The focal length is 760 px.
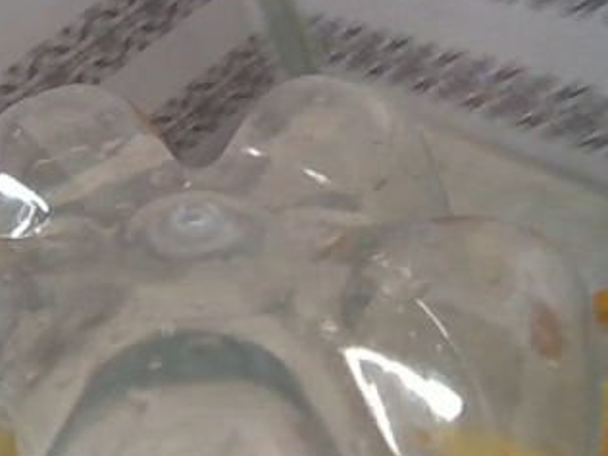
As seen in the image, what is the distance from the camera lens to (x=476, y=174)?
0.722m

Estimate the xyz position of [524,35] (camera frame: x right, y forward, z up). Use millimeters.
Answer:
(174, 614, 154)

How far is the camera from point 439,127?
77.5 cm

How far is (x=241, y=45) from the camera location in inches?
31.91

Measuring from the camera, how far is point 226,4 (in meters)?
0.773

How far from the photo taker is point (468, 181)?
28.24 inches

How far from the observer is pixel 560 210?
2.183ft

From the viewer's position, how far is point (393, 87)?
2.577 feet

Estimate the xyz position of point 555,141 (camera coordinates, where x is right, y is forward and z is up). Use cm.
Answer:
(21.5, 67.5, 7.6)

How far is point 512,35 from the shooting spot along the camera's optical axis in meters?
0.622

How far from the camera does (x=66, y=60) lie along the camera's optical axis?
67.4cm
